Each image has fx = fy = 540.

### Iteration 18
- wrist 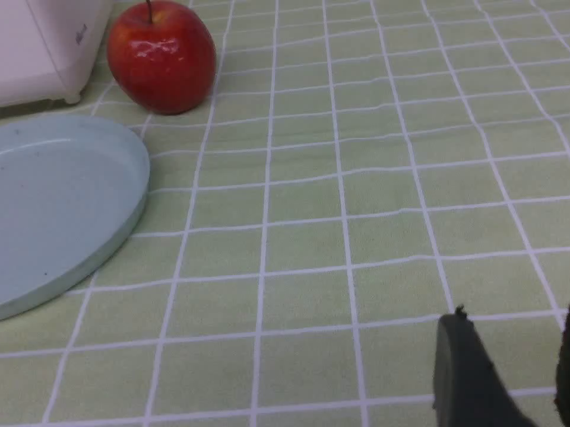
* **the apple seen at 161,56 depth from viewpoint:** 38 cm
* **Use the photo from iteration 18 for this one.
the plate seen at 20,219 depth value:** 35 cm

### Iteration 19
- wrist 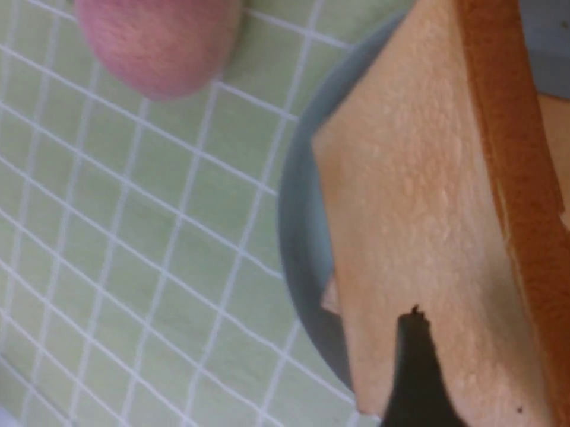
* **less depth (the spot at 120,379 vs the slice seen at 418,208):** the slice seen at 418,208

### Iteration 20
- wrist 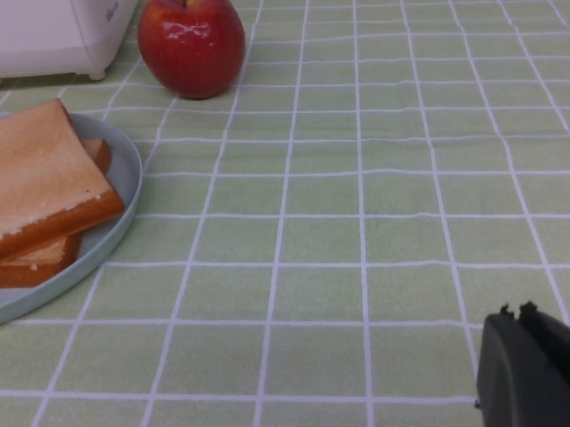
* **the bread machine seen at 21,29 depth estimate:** 40 cm
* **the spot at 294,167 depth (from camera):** 36 cm
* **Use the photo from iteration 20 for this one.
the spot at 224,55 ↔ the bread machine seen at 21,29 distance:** 15 cm

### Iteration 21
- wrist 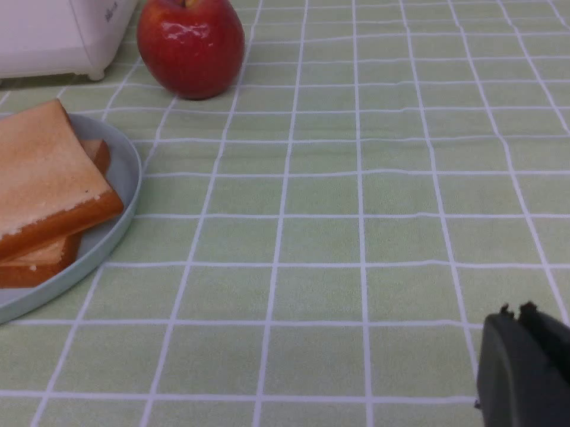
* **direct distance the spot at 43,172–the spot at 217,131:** 13 cm
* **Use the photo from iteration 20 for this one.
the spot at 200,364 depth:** 25 cm
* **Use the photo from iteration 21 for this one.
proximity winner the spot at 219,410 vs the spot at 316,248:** the spot at 219,410
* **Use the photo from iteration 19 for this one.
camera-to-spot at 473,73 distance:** 11 cm
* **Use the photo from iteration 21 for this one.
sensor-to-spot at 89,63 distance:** 43 cm
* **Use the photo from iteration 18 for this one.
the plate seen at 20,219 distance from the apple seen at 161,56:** 14 cm
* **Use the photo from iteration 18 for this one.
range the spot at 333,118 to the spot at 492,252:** 16 cm
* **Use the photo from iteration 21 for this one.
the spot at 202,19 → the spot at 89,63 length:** 11 cm
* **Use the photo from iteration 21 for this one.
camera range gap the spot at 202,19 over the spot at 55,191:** 8 cm
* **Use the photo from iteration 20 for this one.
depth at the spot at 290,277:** 29 cm
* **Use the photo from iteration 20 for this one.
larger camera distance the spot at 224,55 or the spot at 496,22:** the spot at 496,22
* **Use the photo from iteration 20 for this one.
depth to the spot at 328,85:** 43 cm
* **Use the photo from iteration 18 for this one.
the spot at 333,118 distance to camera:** 39 cm
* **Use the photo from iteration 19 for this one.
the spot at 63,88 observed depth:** 38 cm
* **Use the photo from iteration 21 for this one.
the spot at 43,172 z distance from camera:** 31 cm
